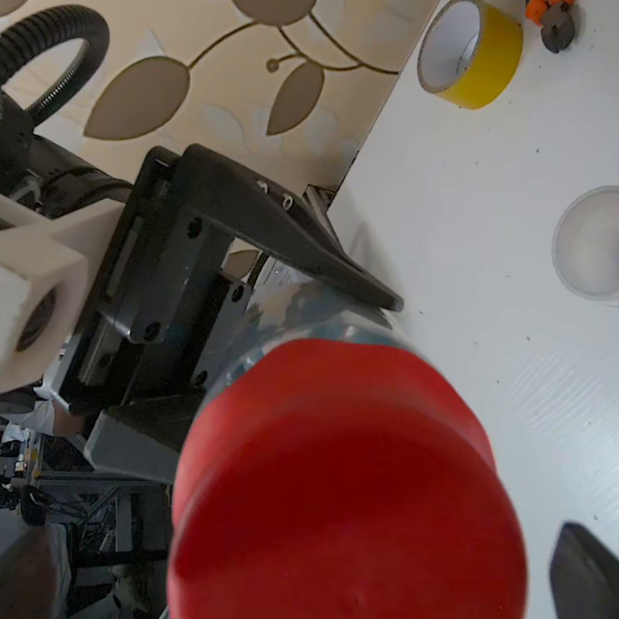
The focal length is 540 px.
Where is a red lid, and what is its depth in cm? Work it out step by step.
Position in the image: (348, 568)
Edge pixels: (173, 543), (522, 543)
Size in pixels = 522 − 173 = 349 px
Real size ≈ 5.6 cm
Distance = focal length × real size / size in pixels = 540 × 5.6 / 349 = 8.7 cm
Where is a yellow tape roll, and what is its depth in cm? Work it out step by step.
Position in the image: (470, 49)
Edge pixels: (427, 28), (511, 79)
Size in pixels = √((511 − 427)² + (79 − 28)²) = 98 px
Real size ≈ 10.0 cm
Distance = focal length × real size / size in pixels = 540 × 10.0 / 98 = 55.1 cm
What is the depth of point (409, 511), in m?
0.085
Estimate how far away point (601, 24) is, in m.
0.425
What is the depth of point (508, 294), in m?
0.460
